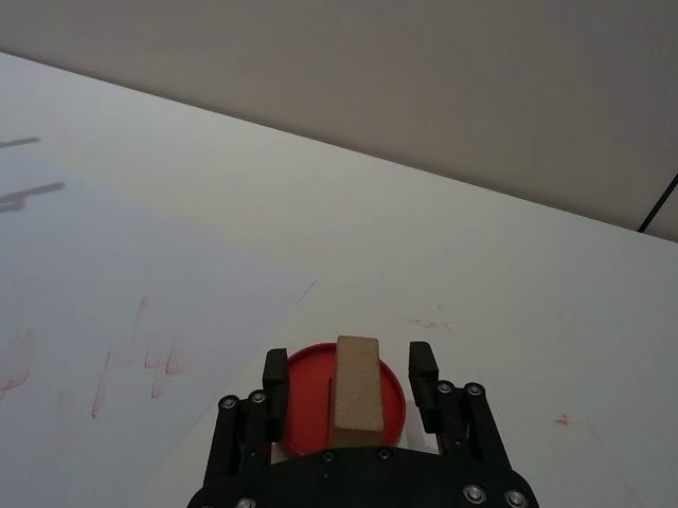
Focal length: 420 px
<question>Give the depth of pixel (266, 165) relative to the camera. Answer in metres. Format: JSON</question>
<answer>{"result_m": 0.363}</answer>
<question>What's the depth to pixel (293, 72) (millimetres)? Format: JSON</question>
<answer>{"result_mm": 393}</answer>
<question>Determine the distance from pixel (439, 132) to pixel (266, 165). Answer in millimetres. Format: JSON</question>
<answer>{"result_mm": 158}</answer>
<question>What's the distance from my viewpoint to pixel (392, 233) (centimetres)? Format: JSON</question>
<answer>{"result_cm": 31.4}</answer>
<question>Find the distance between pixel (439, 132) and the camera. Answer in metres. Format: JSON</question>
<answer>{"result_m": 0.376}</answer>
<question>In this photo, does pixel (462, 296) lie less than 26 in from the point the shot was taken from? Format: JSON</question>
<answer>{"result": true}</answer>
